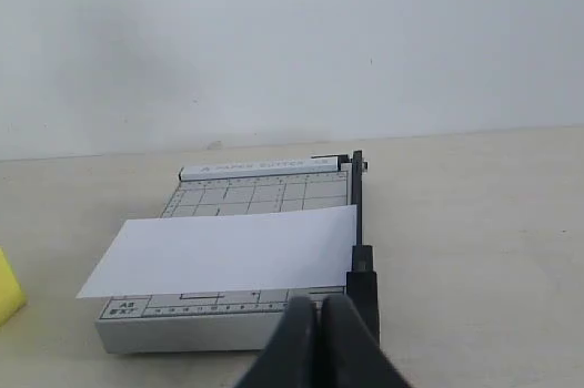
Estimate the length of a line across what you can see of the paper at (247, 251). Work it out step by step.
Physical size ≈ 20.5 cm
Endpoints: (100, 261), (353, 245)
Size in pixels = √((353 - 100)² + (261 - 245)²) = 254 px
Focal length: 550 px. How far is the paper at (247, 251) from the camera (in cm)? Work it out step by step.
Depth = focal length × physical size / size in pixels = 550 × 20.5 / 254 = 44.4 cm
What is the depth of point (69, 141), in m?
0.732
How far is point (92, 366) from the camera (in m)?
0.401
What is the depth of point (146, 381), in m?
0.381
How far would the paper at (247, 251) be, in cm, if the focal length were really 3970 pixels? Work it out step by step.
Depth = focal length × physical size / size in pixels = 3970 × 20.5 / 254 = 320.4 cm
